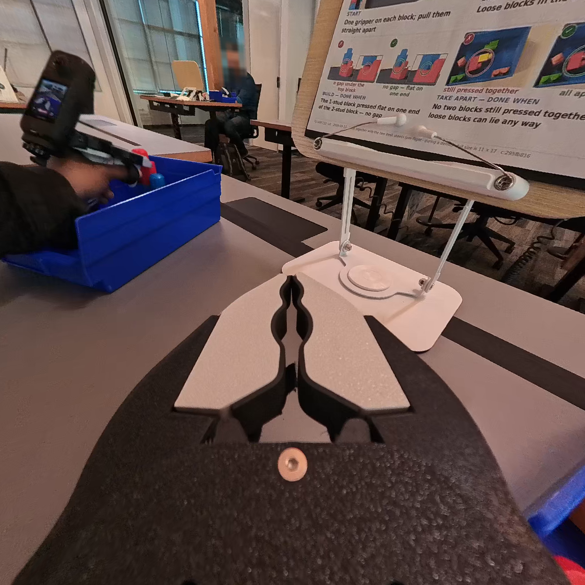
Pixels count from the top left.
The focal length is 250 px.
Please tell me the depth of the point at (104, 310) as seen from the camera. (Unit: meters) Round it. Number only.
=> 0.29
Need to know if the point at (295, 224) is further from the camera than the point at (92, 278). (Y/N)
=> Y
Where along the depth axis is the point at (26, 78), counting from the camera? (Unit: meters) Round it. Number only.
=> 4.24
